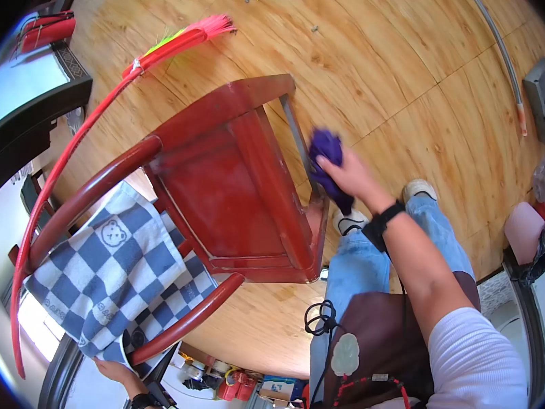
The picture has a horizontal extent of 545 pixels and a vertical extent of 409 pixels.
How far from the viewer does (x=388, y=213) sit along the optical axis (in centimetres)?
30.2

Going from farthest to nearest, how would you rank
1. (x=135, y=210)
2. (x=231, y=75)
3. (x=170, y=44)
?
(x=231, y=75)
(x=170, y=44)
(x=135, y=210)

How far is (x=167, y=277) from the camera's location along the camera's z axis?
372mm

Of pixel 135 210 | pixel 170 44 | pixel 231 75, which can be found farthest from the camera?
pixel 231 75

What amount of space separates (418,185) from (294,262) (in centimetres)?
42.6

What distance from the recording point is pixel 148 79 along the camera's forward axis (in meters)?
0.54

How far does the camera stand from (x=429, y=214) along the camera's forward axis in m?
0.41

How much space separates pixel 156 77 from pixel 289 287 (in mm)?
1063

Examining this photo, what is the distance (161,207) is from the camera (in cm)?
38.3

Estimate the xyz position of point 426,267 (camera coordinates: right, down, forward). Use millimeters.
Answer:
(222, 91, 232)

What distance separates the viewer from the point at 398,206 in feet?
1.01

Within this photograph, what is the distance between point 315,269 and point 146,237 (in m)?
0.33

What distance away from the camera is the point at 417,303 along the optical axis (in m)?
0.23

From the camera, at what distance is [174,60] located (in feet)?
1.62

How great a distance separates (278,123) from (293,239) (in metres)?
0.36

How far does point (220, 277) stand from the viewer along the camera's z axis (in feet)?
1.53

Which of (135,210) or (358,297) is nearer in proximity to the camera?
(135,210)

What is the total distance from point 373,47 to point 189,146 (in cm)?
48.0

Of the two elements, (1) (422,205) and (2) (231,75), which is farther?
(2) (231,75)

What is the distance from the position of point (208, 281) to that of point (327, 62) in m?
0.70

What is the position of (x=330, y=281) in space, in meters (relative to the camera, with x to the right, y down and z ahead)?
(0.150, 0.200, 0.503)

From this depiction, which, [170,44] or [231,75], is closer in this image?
[170,44]

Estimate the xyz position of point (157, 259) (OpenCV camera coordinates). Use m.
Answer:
(-0.231, 0.108, 0.364)
